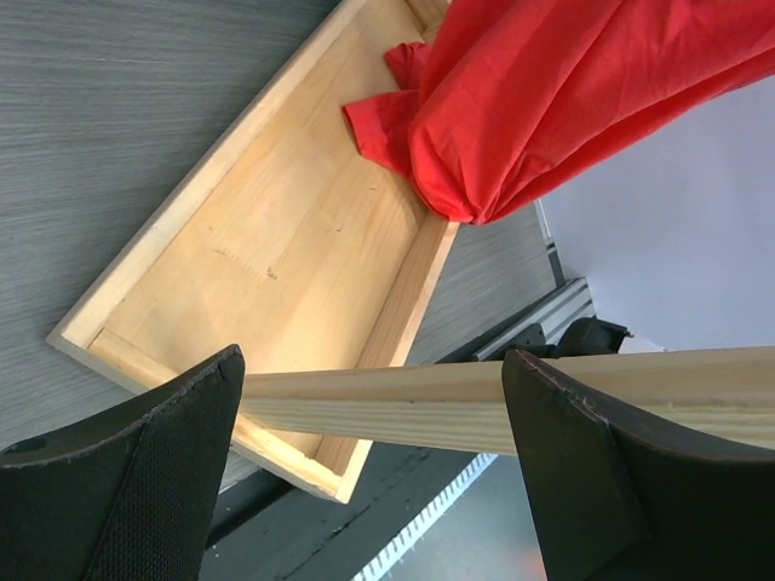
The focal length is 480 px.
Operator: Drag the red fabric @ 528,91 horizontally toward the nearest side edge of the frame. Which of its sides is at the front, left or right?
Robot: right
Operator: Suppose the planner mirrors the frame horizontally. Which side, right or left, holds the red fabric @ 528,91?
Robot: left
